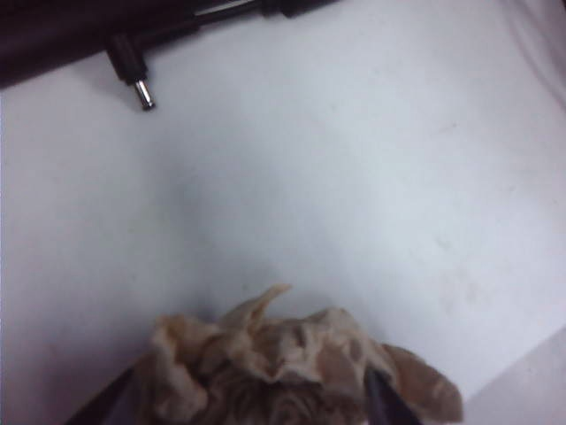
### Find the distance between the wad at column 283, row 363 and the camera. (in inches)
4.2

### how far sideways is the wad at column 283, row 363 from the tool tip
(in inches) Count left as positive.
-0.3

